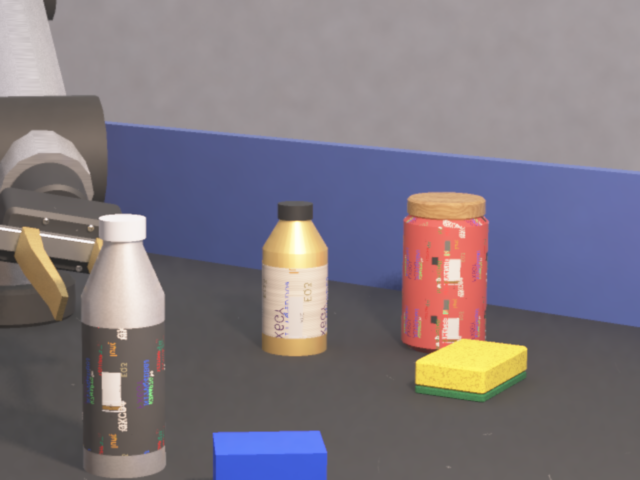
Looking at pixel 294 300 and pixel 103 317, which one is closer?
pixel 103 317

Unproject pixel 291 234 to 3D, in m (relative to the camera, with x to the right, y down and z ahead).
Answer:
(-0.024, -0.005, 1.466)

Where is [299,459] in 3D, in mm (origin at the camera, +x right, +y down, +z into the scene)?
(-13, 134, 1062)

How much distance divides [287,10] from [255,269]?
2653mm

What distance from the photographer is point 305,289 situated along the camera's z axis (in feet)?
4.810

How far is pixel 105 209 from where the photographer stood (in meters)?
1.303

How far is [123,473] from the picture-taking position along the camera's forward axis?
113.4 centimetres

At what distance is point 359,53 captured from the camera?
439.6cm

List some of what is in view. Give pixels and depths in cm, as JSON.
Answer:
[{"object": "jar", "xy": [444, 270], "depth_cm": 146.6}]

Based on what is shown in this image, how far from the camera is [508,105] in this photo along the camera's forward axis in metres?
4.291

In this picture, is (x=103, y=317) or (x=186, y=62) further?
(x=186, y=62)

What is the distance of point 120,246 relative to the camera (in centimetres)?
112.3

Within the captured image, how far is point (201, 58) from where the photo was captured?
14.889ft

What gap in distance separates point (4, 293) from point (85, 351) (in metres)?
0.446

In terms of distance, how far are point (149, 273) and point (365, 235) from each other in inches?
26.00

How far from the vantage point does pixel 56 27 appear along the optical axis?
4661 millimetres

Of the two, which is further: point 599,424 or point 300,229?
point 300,229

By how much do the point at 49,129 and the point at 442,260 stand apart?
13.65 inches
